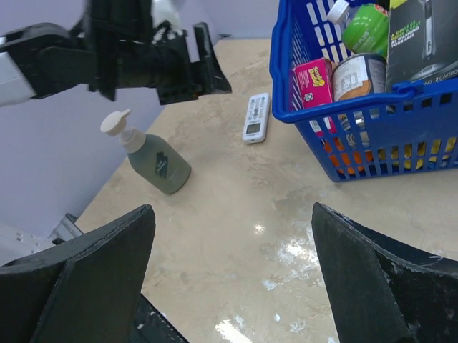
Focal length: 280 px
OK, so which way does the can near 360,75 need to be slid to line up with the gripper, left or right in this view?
Left

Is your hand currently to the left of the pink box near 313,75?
Yes

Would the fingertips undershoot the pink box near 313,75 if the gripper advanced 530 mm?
No

